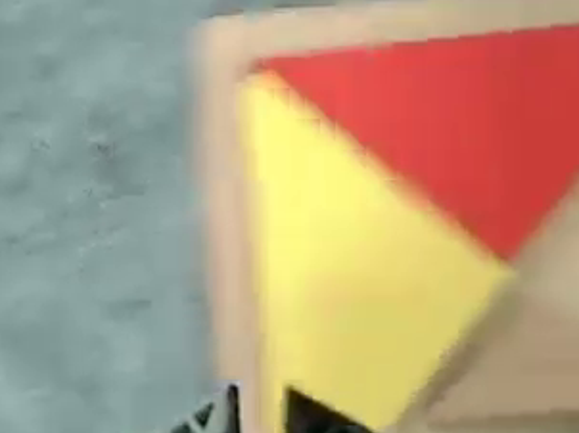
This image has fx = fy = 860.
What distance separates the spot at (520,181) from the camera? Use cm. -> ~17.6 cm
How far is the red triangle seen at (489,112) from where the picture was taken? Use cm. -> ~17.9 cm
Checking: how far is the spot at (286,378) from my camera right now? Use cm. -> ~17.0 cm
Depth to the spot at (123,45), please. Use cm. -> ~19.6 cm
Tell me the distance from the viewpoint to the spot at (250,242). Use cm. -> ~17.6 cm
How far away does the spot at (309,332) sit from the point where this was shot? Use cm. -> ~17.1 cm
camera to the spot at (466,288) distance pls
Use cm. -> ~17.2 cm
